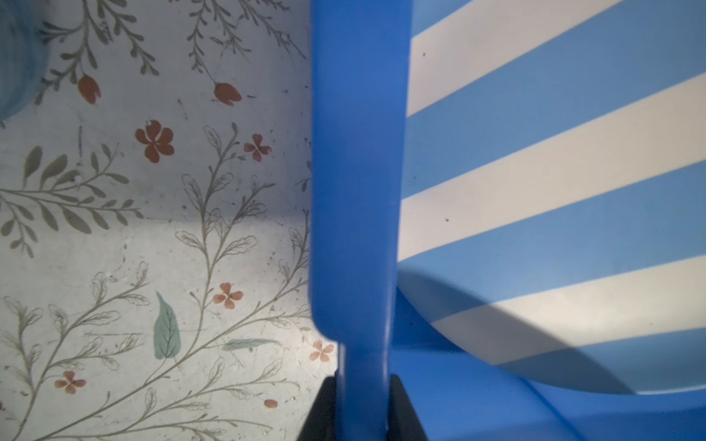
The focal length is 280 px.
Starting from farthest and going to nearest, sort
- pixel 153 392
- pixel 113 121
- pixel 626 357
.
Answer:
pixel 153 392
pixel 113 121
pixel 626 357

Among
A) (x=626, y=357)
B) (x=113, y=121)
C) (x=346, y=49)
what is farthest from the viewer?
(x=113, y=121)

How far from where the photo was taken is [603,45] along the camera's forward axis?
97mm

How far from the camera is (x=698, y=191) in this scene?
3.58 inches

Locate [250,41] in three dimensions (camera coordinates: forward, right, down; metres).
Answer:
(0.140, -0.048, -0.080)

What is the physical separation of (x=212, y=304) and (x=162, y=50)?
0.386ft

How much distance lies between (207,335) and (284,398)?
5.9 cm

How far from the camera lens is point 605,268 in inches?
4.04

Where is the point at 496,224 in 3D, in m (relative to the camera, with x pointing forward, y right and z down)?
(0.118, 0.060, 0.002)

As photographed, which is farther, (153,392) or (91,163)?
(153,392)

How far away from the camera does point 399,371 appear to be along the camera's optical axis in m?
0.14

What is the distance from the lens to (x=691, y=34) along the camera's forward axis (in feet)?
0.29

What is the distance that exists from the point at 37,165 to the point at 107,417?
12.6cm

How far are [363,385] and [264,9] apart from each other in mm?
155

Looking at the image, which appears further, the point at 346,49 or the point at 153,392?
the point at 153,392

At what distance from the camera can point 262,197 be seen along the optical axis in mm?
152

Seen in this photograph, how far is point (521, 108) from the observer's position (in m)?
0.11

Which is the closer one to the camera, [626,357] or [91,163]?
[626,357]

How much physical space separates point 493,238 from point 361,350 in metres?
0.08

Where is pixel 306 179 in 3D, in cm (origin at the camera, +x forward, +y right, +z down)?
(15.4, -2.5, -2.0)

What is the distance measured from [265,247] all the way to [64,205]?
0.09m

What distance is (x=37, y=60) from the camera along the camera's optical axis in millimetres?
124

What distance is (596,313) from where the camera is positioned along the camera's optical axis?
107mm
